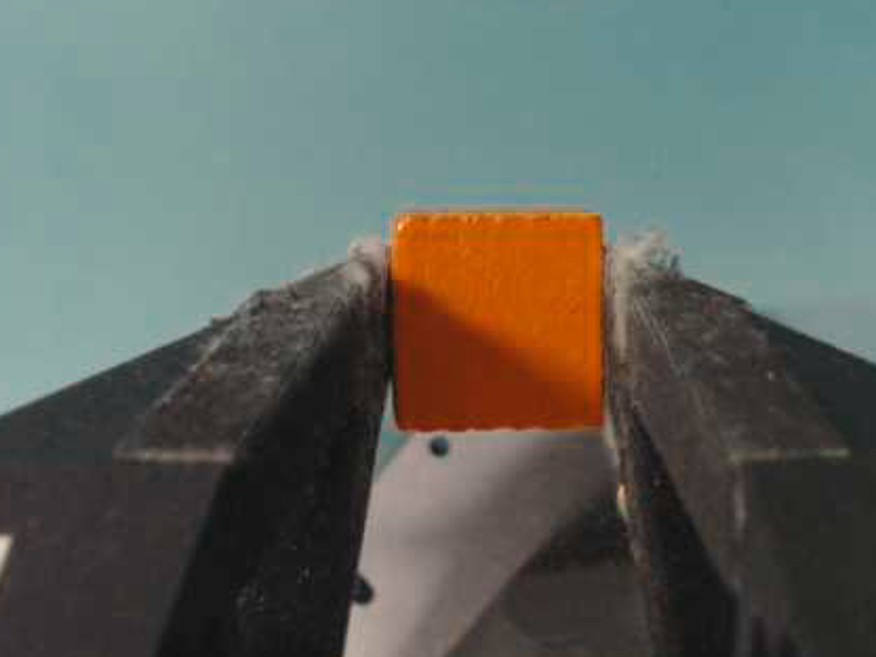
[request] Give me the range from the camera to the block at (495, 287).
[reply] Around 15.4 cm.
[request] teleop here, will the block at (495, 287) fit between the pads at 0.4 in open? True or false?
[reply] false
